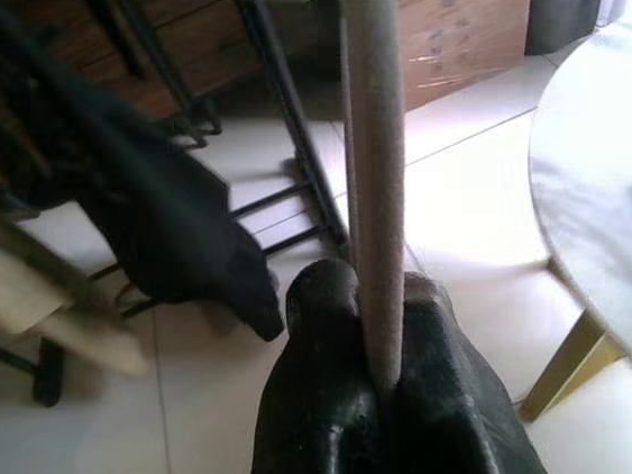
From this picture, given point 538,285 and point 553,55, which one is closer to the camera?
point 538,285

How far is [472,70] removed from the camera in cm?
105.2

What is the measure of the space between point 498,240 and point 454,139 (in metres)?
0.285

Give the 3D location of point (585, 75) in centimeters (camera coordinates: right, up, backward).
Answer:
(24.7, 14.8, -40.4)

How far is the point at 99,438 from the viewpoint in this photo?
0.811 metres

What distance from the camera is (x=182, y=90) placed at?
1.009 metres

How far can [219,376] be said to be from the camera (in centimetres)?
82.0

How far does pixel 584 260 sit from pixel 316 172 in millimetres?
516

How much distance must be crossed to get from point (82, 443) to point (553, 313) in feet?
2.835

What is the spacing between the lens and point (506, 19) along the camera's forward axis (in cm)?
96.8

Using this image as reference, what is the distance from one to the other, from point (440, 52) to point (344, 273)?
1038 millimetres

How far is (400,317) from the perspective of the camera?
0.059 meters

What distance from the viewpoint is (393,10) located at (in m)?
0.061

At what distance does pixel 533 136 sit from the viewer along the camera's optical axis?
38.4cm

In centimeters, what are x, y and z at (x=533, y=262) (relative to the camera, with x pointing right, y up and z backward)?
(38.9, -4.5, -79.1)

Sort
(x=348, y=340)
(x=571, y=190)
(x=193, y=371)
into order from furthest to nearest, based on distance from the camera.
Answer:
(x=193, y=371) → (x=571, y=190) → (x=348, y=340)

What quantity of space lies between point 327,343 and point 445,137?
3.347 ft

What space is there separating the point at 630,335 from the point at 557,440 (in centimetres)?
45.0

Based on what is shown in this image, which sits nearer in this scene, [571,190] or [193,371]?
[571,190]

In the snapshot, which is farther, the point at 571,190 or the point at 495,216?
the point at 495,216

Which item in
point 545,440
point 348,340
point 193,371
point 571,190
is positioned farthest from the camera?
point 193,371

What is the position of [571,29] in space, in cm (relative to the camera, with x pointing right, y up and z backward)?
(56.8, 46.0, -98.1)

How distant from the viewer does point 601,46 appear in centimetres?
42.1
